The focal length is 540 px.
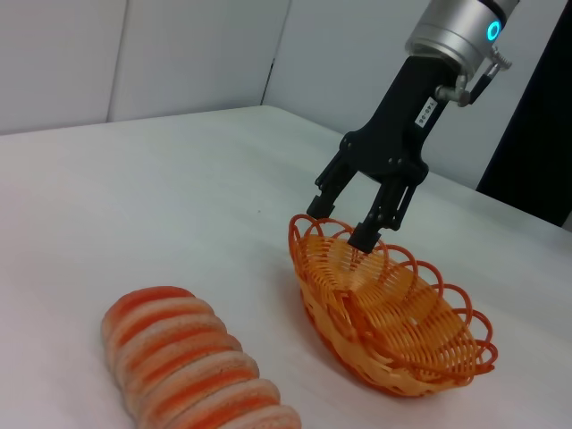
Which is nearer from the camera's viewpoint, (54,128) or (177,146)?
(54,128)

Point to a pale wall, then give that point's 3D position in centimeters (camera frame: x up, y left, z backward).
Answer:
(180, 45), at (20.7, 12.0, -65.6)

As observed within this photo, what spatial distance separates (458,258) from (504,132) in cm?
34.2

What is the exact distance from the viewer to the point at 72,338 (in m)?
0.289

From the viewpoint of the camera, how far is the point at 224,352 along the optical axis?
0.249 metres

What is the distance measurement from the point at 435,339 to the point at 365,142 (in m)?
0.142

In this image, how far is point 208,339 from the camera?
0.843 ft

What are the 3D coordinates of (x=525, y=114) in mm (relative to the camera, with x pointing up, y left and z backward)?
(159, -380, -851)

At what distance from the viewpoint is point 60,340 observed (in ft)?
0.932

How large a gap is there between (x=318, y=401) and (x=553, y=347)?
24.9cm

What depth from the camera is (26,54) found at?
18.64 inches

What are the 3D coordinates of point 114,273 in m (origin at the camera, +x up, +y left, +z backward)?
(-0.037, 0.106, -0.352)

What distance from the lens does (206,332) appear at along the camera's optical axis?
0.264 m

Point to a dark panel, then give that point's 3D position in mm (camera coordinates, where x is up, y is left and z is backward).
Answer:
[536,134], at (132, -409, -876)

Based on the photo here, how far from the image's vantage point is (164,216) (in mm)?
445

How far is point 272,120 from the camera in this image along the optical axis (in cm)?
84.6

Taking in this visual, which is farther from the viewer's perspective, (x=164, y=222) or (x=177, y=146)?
(x=177, y=146)

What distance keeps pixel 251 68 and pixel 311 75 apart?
109 millimetres

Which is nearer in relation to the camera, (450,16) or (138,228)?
(450,16)
